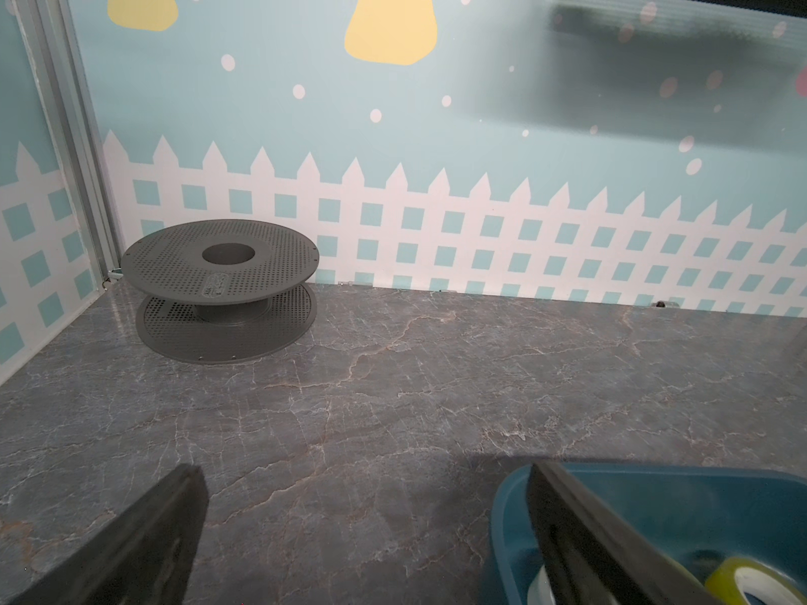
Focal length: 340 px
Prompt: Relative to my fingertips, how far to the side is the tape roll near (741,578)?
Response: right: 23.4 centimeters

Prompt: To point my fingers straight at the tape roll near (741,578), up or down in my image?
Response: down

